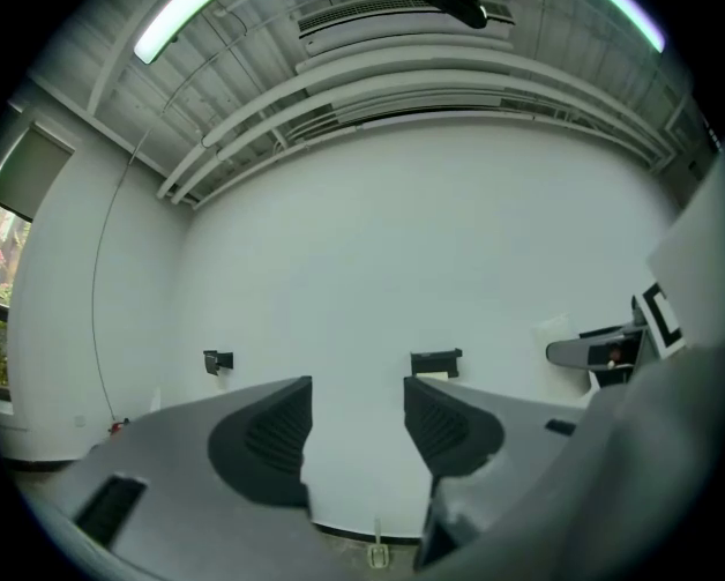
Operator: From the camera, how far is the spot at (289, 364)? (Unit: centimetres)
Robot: 74.3 centimeters
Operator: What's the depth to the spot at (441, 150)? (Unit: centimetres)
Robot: 82.9 centimeters
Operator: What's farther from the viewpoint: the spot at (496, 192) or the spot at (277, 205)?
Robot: The spot at (277, 205)
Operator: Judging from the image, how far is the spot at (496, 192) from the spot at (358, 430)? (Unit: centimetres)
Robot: 129.0 centimeters
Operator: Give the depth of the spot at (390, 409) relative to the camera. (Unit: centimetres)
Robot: 59.7 centimeters
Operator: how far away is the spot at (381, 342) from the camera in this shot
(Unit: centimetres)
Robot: 67.0 centimeters
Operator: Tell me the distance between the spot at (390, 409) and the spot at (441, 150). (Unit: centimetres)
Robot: 137.6 centimeters
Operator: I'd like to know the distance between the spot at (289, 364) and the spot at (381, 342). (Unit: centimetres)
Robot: 44.7 centimeters
